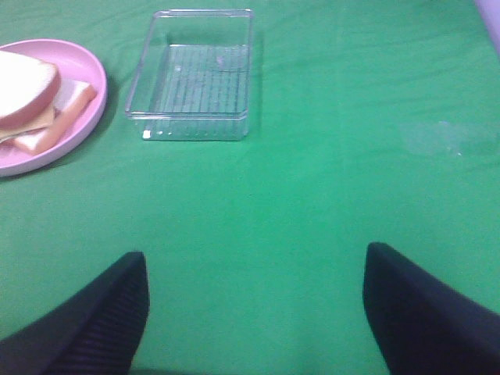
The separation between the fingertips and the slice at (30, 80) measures 17 inches.
